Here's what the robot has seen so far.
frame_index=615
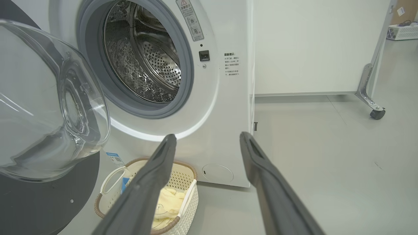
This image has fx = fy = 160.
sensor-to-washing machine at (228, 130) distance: 41 centimeters
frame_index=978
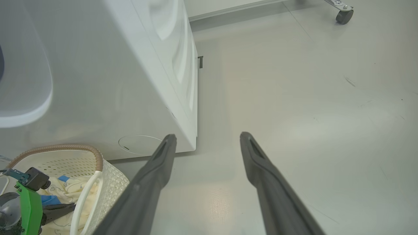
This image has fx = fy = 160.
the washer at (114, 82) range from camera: 20 centimeters
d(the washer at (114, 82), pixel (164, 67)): 8 centimeters
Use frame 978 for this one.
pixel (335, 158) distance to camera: 35 centimeters
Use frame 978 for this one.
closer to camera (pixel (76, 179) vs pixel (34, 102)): pixel (34, 102)
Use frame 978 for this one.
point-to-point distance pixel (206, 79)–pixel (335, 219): 49 centimeters
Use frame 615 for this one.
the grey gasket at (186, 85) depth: 39 centimeters
